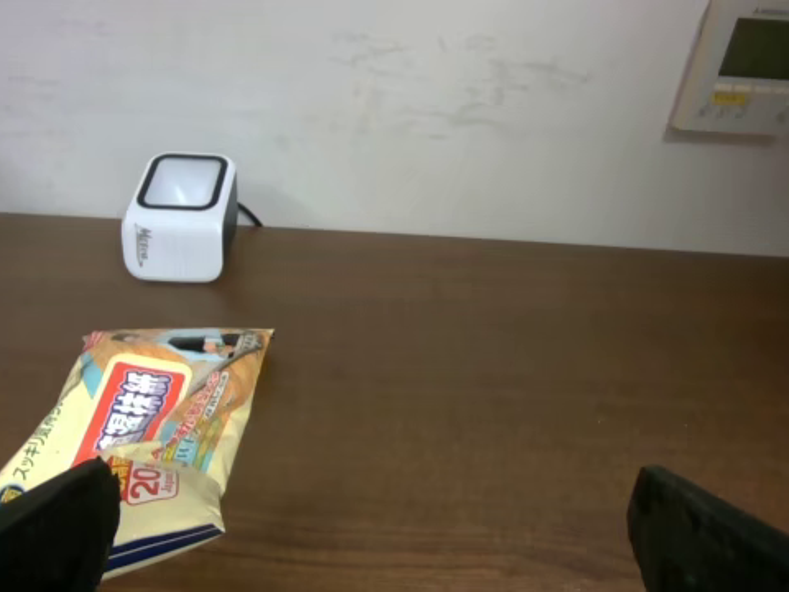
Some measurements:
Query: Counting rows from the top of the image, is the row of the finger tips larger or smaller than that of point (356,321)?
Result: larger
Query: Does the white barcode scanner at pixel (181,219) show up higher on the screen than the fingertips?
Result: yes
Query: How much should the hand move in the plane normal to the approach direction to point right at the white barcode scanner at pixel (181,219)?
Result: left by 172 mm and down by 65 mm
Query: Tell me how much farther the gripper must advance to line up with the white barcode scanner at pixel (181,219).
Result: 387 mm
